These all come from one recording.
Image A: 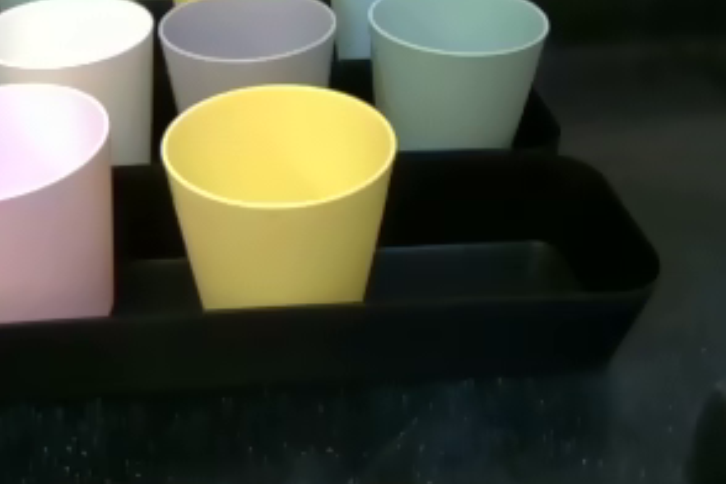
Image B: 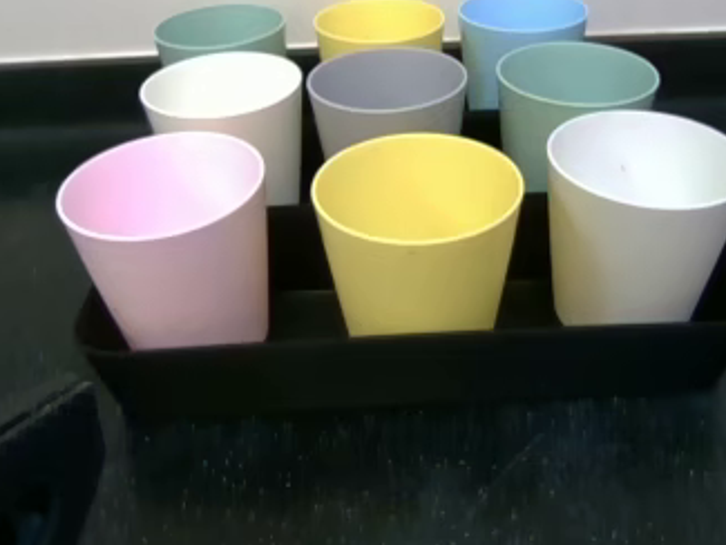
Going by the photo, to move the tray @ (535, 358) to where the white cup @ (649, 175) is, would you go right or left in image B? right
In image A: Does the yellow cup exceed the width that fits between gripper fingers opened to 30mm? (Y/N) Y.
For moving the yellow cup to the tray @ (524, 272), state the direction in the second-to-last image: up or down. down
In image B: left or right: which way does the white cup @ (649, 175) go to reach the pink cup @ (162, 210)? left
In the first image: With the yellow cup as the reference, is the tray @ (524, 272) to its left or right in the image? right
